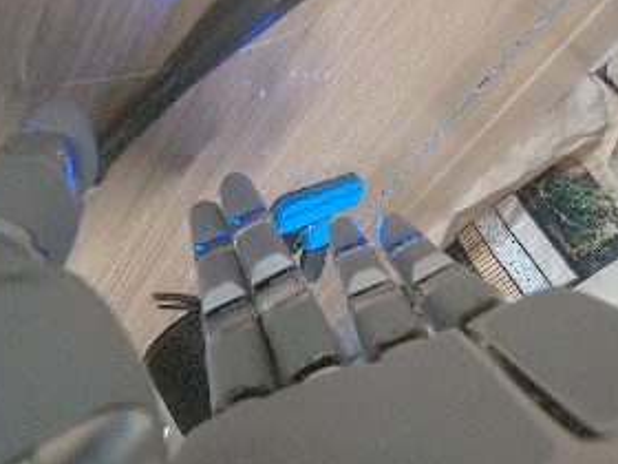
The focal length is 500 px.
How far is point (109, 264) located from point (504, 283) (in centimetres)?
51.2

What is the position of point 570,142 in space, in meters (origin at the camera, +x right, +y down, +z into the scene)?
(0.304, -0.095, 0.575)

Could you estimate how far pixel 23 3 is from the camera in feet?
0.40

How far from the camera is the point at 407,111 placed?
0.32 m

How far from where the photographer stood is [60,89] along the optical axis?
0.14m

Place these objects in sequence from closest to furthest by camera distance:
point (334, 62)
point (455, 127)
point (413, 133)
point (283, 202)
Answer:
point (334, 62)
point (283, 202)
point (413, 133)
point (455, 127)

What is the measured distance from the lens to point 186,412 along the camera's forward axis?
1.052ft

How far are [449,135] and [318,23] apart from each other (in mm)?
245

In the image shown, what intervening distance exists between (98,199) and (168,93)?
5.4 cm

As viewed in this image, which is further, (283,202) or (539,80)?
(539,80)

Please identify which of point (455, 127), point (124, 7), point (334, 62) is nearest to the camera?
point (124, 7)

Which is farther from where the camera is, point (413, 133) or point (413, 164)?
point (413, 164)

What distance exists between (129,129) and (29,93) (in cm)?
3.2

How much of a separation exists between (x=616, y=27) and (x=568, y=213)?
18.4 cm

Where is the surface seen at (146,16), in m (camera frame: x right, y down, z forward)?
(-0.047, -0.057, 0.144)

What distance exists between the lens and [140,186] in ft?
0.66

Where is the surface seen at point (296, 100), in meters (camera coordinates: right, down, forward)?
(-0.005, -0.055, 0.226)

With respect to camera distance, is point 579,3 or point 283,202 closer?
point 283,202

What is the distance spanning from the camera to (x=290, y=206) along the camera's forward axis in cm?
28.9

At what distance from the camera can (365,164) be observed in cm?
33.7

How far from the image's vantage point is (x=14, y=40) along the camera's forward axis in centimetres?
12.5

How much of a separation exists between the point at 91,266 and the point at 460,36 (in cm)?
22.6

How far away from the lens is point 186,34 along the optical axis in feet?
0.52
